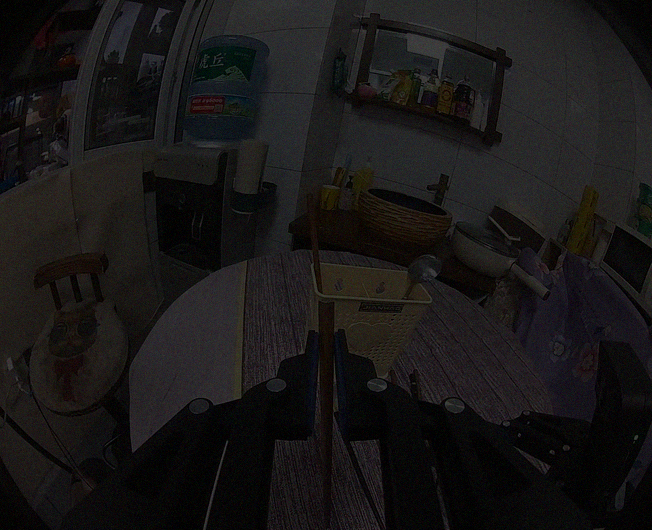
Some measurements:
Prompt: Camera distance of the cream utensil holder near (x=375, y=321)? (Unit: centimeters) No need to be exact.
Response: Looks like 28 centimetres.

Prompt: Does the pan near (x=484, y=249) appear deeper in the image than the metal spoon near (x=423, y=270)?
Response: Yep

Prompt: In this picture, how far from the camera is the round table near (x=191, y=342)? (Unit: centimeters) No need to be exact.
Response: 33 centimetres or so.

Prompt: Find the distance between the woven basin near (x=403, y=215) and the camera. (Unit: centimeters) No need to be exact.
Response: Its depth is about 78 centimetres.

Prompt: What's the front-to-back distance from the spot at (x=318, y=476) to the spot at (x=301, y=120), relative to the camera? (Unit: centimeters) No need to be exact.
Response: My estimate is 55 centimetres.

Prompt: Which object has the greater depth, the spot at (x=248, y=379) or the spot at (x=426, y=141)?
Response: Probably the spot at (x=426, y=141).

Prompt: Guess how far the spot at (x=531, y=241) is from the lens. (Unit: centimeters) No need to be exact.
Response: It's 79 centimetres away.

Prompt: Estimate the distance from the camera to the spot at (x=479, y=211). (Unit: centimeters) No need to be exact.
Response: The spot at (x=479, y=211) sits about 105 centimetres away.

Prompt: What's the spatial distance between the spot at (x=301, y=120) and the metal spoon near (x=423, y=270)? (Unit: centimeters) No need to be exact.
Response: roughly 73 centimetres

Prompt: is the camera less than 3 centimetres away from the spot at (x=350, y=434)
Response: Nope

